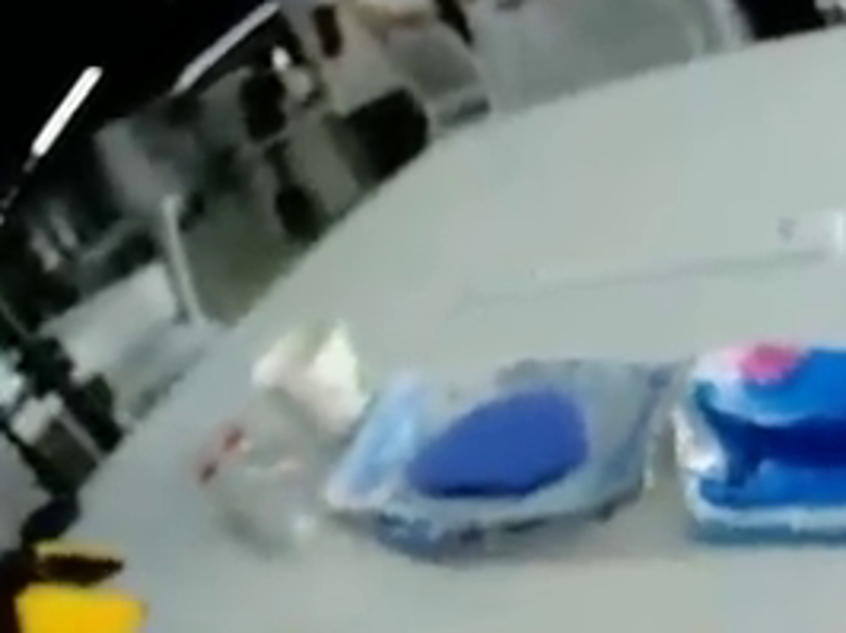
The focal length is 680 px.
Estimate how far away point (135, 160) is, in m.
3.97
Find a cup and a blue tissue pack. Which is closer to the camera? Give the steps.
Cup: at (306, 373), depth ≈ 38.5 cm
Blue tissue pack: at (799, 440), depth ≈ 25.6 cm
Comparison: 25.6 < 38.5
Answer: blue tissue pack
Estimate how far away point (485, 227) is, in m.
0.67
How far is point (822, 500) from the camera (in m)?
0.24
